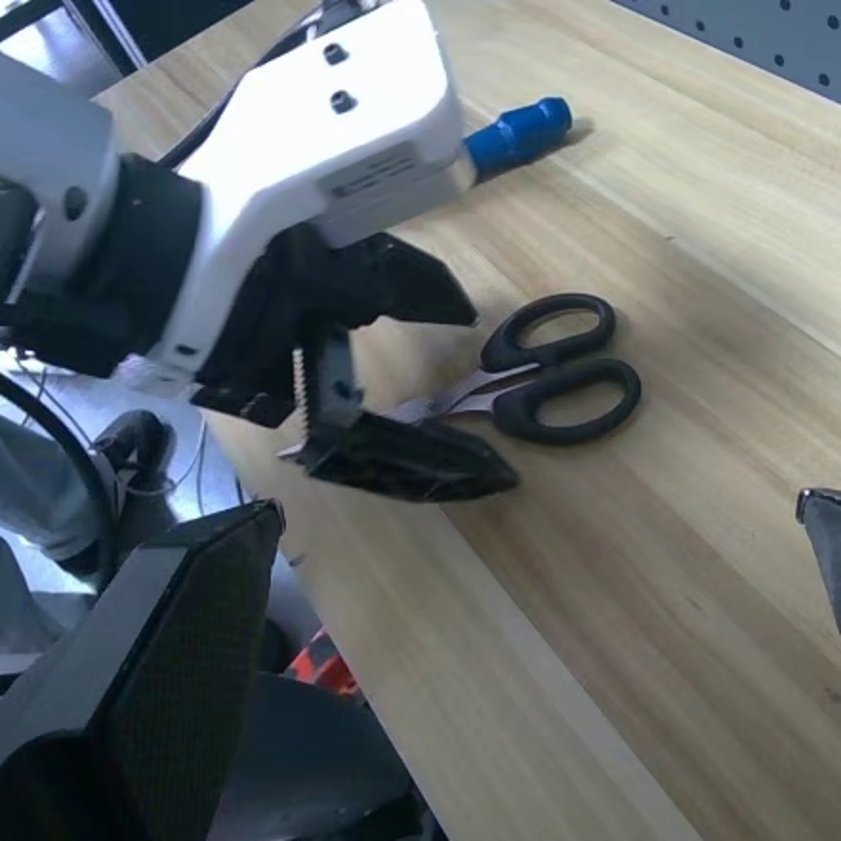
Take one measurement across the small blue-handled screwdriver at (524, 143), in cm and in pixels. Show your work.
Real span ≈ 2.3 cm
Edge pixels: (512, 112), (532, 161)
Apparent span = √((532 − 512)² + (161 − 112)²) = 53 px
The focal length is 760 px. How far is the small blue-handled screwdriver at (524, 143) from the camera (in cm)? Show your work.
Distance from the camera = focal length × real span ÷ apparent span = 760 × 2.3 ÷ 53 = 33.0 cm
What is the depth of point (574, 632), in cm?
23.0
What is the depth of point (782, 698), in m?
0.206
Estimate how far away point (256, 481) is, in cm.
28.7
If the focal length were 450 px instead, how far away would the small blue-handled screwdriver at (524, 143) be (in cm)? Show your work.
Distance from the camera = focal length × real span ÷ apparent span = 450 × 2.3 ÷ 53 = 19.5 cm
